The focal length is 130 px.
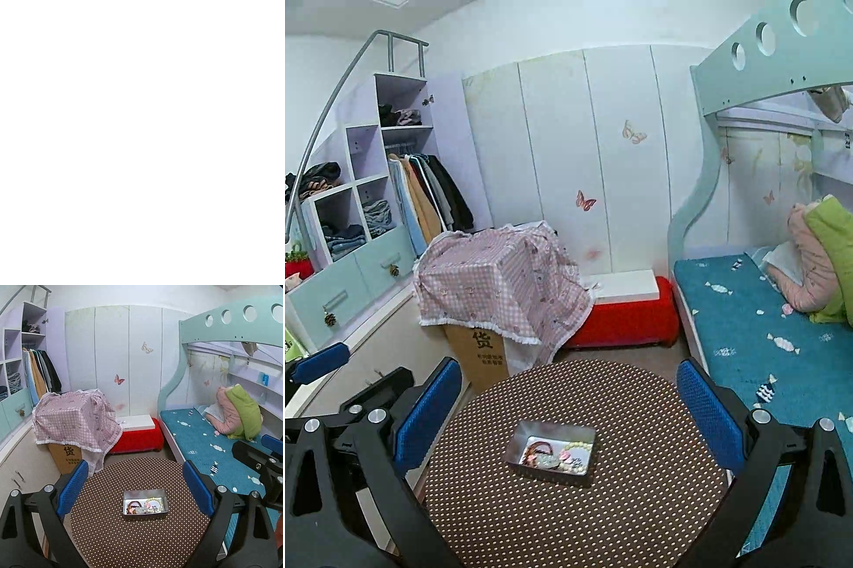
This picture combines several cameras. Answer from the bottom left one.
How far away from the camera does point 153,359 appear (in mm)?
1417

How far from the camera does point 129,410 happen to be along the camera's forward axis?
1.69 m

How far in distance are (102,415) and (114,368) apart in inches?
22.39

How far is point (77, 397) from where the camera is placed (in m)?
1.10

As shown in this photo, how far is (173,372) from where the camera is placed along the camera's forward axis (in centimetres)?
152.6

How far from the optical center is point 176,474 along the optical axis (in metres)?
0.54

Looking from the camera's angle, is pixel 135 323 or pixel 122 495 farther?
pixel 135 323

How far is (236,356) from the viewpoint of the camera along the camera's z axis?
138.7 cm

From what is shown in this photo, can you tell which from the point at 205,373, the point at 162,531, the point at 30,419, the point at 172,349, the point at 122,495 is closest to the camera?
the point at 162,531

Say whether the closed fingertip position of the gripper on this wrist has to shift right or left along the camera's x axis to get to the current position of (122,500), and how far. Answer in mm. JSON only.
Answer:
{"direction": "left", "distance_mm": 62}

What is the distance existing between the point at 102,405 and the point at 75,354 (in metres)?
0.70

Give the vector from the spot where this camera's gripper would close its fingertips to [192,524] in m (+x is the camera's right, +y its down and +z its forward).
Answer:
(0.179, 0.291, 0.203)

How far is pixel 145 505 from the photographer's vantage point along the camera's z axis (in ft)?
1.35

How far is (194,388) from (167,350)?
625mm

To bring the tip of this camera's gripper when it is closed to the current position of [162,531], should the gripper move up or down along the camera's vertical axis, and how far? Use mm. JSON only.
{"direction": "down", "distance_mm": 300}

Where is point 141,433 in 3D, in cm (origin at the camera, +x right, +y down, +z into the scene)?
(0.4, 8.0, 147.9)

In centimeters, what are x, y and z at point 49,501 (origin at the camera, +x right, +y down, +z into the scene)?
(-5.7, 4.8, 5.9)

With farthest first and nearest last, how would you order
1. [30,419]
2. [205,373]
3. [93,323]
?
[205,373] → [93,323] → [30,419]

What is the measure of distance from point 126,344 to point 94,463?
4.199 feet

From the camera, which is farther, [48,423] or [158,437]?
[158,437]

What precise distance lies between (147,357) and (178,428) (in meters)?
0.87

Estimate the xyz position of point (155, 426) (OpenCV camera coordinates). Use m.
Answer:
(0.159, 0.004, 1.563)

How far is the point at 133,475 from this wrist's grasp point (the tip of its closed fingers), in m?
0.45

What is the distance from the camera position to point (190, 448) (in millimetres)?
1094

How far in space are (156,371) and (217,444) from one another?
1052 mm

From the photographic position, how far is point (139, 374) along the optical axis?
148.8 centimetres
